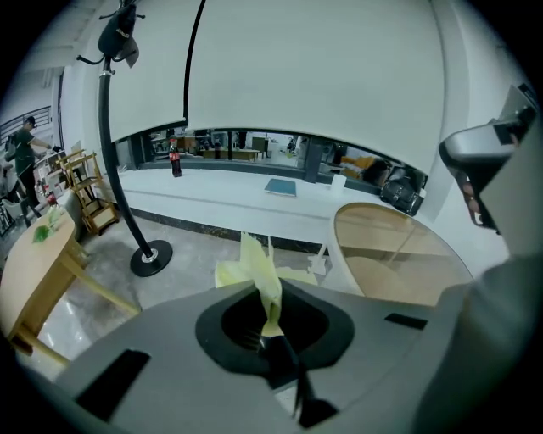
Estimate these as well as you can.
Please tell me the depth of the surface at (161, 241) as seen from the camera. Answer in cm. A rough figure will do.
72
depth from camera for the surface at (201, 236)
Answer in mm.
835
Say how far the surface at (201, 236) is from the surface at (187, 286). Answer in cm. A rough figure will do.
38
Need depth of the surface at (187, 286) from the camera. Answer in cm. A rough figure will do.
54
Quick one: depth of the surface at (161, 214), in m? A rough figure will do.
0.83
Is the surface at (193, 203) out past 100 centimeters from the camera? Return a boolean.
False
